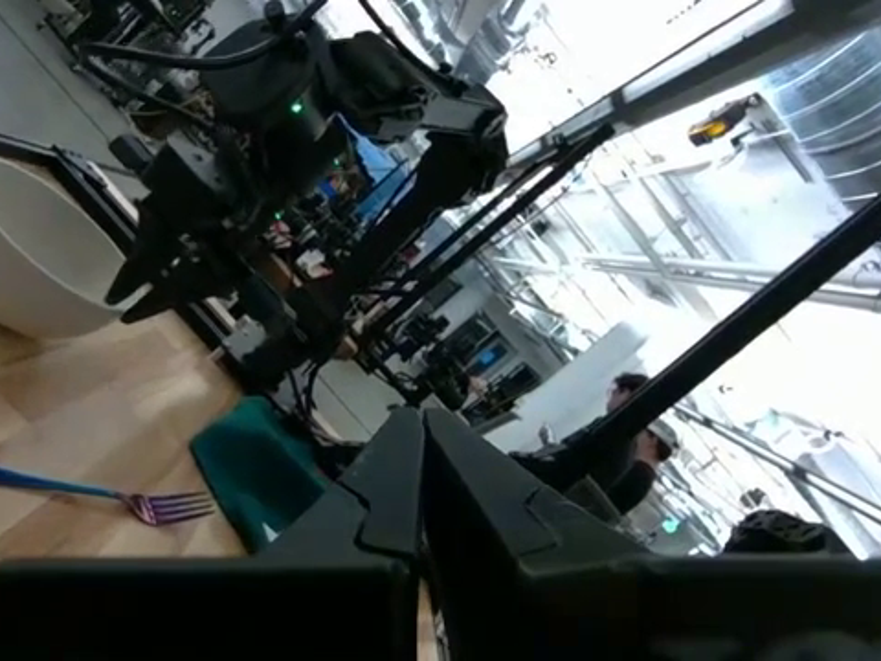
Across the image, toward the round white bowl seen at (19, 256), which way does the fork seen at (175, 507) need to go? Left or right?

left

If the robot picked up the fork seen at (175, 507), which way would it have to carry it in the image to reach the round white bowl seen at (19, 256), down or up?

up

